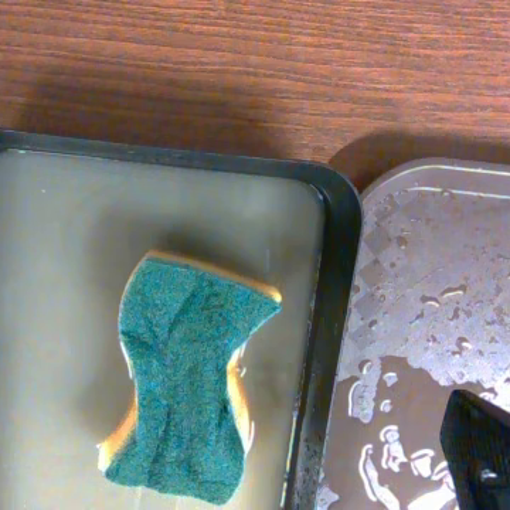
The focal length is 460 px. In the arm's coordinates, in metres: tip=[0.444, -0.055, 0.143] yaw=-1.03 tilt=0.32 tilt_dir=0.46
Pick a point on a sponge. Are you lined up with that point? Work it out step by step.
Sponge: pixel (194, 309)
Where the gripper would land: (211, 293)
Offset right in the image: about -0.007 m
Offset up in the image: about -0.008 m
Image right, in the arm's axes = (cos(yaw), sin(yaw)) = (cos(-1.03), sin(-1.03)) = (0.515, -0.857)
Image up, in the arm's axes = (-sin(yaw), cos(yaw)) = (0.857, 0.515)
Move = offset right * image right + offset up * image up = -0.007 * (0.515, -0.857) + (-0.008) * (0.857, 0.515) = (-0.010, 0.002) m
Target = tip + move = (0.444, -0.055) + (-0.010, 0.002) = (0.434, -0.053) m
Distance to move = sqrt((-0.010)^2 + 0.002^2) = 0.010 m
Lined up (within 0.02 m)? 0.010 < 0.02, so yes
